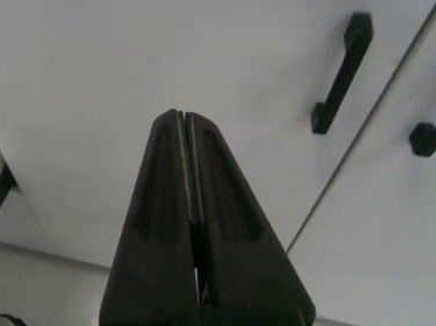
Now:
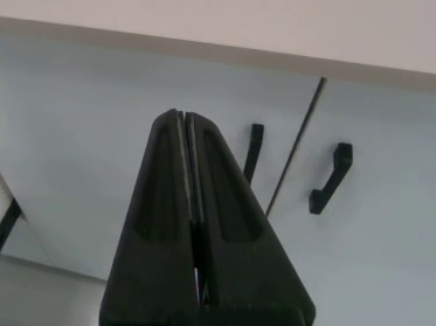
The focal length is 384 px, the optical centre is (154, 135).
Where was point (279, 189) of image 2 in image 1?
[369, 124]
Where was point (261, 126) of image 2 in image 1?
[367, 17]
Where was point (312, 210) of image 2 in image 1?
[417, 152]
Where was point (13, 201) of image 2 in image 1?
[5, 167]
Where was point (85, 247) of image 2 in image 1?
[94, 227]
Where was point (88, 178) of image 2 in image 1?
[101, 125]
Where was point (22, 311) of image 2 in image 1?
[19, 306]
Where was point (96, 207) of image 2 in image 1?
[109, 170]
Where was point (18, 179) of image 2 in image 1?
[10, 133]
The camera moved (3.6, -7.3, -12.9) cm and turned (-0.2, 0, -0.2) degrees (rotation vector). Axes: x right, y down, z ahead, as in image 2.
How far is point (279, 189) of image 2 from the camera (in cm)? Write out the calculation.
In image 1: (369, 124)
Lens distortion: small
With the camera's turn undone = (369, 124) rotated by (0.2, 0, 0.2) degrees = (369, 123)
Shift in x = 369 - 279 = 90 px
Pixels from centre = 369 - 154 = 215 px
Depth = (focal length * move right - pixels from centre * move ahead) / shift = (384 * 3.6 - 215 * (-12.9)) / 90 = (1382.4 - (-2773.5)) / 90 = 4155.9 / 90 = 46.2 cm
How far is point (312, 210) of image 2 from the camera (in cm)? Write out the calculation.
In image 1: (417, 152)
Lens distortion: too large to triangulate
Estimated depth: about 44.2 cm
